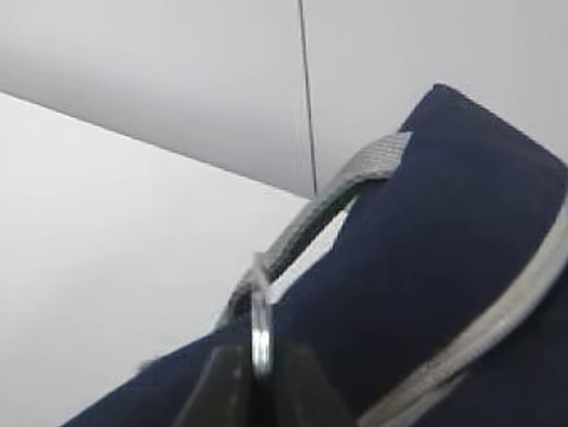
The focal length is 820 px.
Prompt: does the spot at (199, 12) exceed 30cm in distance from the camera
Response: yes

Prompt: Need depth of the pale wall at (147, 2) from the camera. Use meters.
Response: 0.606m

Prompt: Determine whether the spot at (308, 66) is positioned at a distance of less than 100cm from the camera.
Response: yes

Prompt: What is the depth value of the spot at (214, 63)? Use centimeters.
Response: 60.1cm

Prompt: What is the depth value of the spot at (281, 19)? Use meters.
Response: 0.537m

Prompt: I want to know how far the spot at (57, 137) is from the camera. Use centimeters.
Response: 66.1cm

